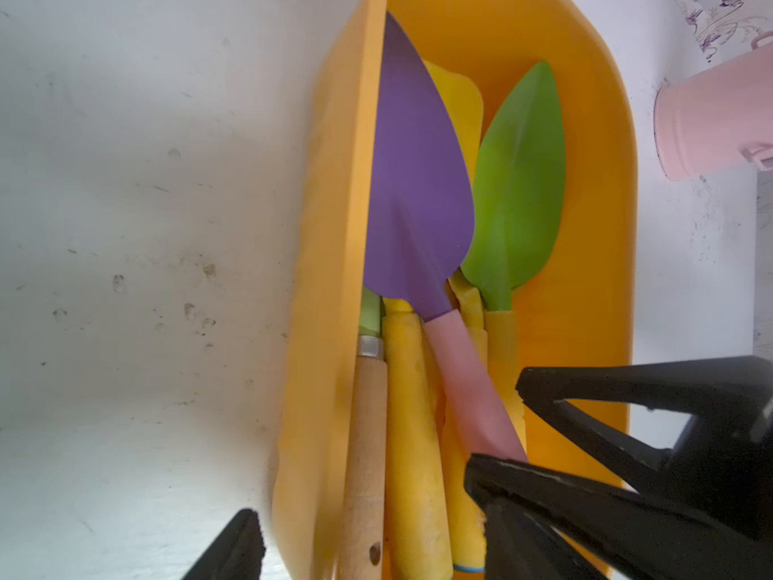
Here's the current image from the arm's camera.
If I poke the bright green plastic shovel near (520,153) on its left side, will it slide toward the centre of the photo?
no
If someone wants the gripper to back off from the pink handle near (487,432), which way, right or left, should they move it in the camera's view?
left
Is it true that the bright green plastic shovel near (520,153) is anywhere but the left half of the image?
yes
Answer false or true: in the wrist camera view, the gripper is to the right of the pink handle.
false
